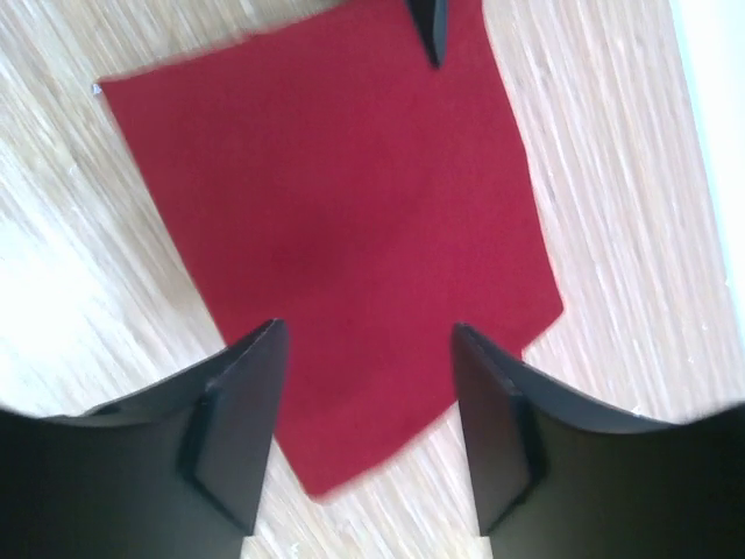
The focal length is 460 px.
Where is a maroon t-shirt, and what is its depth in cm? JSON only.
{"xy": [339, 198], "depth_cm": 24.9}
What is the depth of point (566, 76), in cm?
33.3
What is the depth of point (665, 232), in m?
0.406
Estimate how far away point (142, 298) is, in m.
0.222
